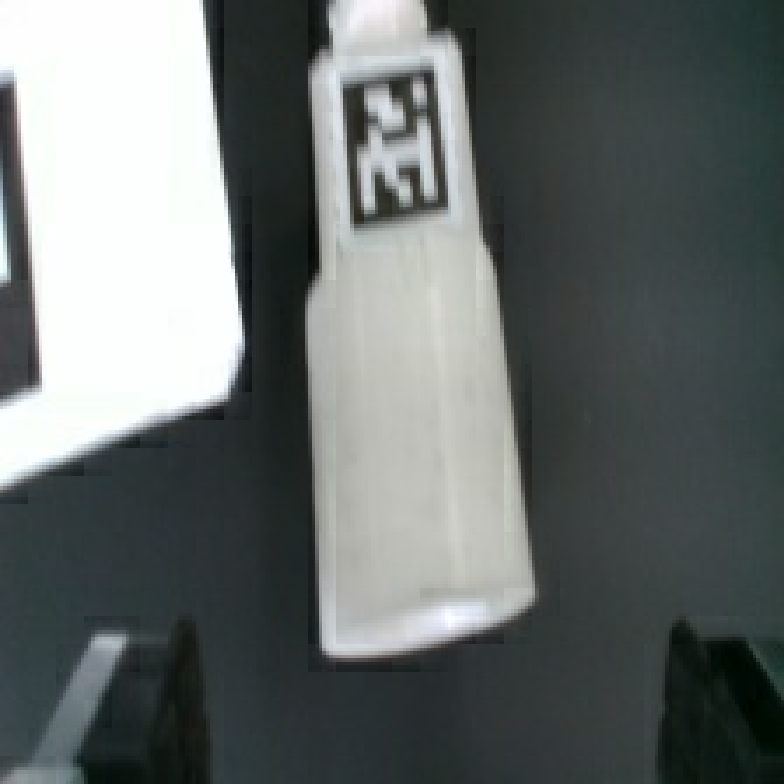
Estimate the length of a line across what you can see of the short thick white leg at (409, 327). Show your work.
Physical size ~ 3.9 cm
Edge pixels: (304, 332), (500, 323)
Size in pixels = sqrt((500 - 304)**2 + (332 - 323)**2) = 196 px
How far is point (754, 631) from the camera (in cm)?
14.4
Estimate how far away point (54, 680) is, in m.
0.134
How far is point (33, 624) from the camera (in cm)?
13.5
